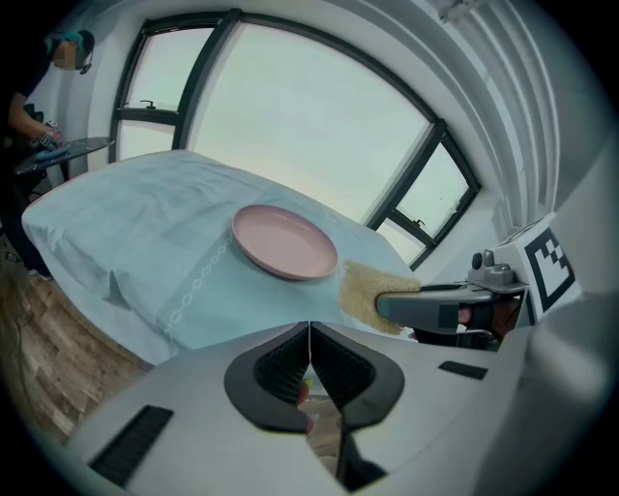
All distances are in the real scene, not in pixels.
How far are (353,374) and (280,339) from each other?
4.4 cm

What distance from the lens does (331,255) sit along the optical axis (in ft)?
1.143

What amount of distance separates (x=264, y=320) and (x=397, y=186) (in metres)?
1.254

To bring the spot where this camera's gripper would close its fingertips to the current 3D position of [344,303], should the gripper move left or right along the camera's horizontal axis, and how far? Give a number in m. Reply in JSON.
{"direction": "right", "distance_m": 0.029}

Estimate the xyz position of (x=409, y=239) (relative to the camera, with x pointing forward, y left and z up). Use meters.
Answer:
(1.344, -1.027, 0.104)

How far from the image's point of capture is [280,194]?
54.9 centimetres

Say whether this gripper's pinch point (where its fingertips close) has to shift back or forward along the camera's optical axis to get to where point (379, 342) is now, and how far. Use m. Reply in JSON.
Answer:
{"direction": "back", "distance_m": 0.045}

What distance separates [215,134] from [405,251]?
199.1 cm

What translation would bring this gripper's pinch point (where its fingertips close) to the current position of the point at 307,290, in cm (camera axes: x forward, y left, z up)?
(14.7, 1.4, -1.9)

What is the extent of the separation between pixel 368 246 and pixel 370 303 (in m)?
0.479

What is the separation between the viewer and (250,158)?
2.790ft

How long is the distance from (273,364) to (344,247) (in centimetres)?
42.4

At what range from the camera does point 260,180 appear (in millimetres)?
574

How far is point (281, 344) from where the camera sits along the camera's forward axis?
0.070 meters

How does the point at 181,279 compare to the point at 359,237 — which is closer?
the point at 181,279

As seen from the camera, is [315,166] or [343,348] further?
[315,166]

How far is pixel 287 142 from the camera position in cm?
82.0

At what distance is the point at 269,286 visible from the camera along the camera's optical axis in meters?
0.227

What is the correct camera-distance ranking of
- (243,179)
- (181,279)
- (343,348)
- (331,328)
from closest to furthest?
(343,348)
(331,328)
(181,279)
(243,179)

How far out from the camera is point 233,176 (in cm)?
48.8

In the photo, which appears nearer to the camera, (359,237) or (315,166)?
(359,237)

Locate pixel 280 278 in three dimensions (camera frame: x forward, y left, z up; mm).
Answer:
(248, 53, -50)

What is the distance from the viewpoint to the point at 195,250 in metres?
0.205

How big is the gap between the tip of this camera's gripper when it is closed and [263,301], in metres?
0.123

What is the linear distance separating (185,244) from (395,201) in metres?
1.293

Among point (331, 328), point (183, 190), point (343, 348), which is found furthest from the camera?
point (183, 190)

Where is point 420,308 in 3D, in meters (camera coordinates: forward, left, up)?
(0.094, -0.086, -0.046)
